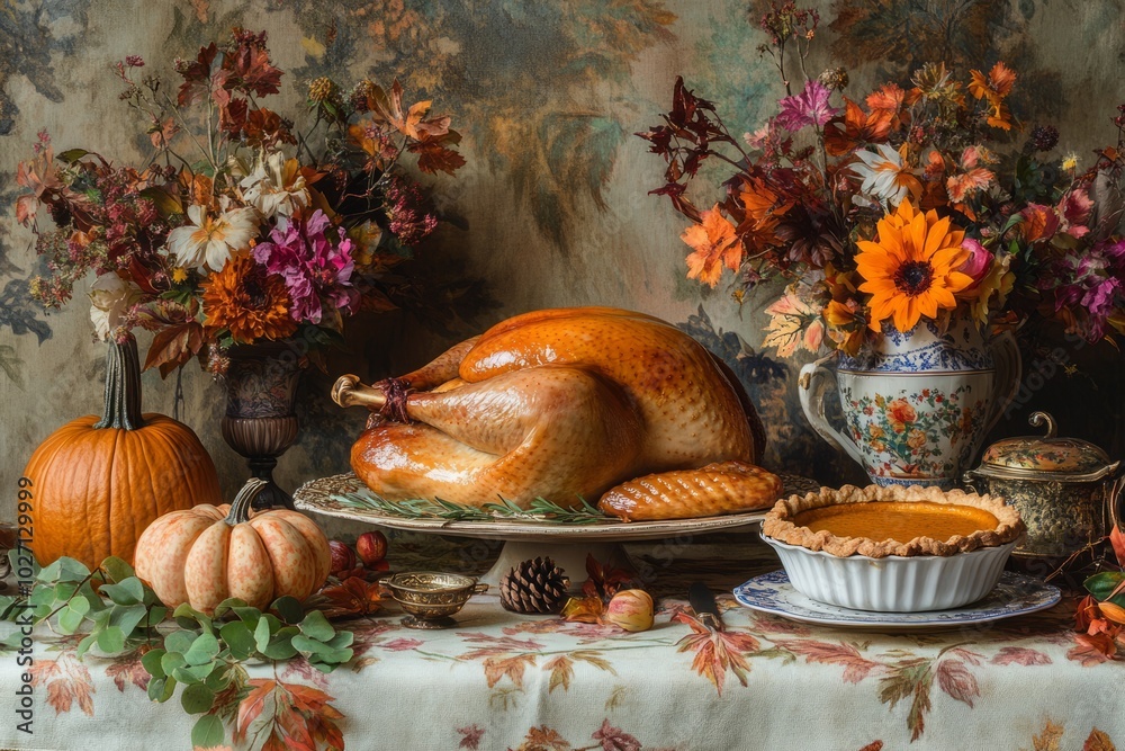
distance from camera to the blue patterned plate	130 centimeters
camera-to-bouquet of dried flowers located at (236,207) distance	154 centimeters
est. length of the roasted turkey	36 centimeters
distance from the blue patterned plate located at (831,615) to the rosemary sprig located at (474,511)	34 centimeters
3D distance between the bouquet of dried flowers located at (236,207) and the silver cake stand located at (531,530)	43 centimeters
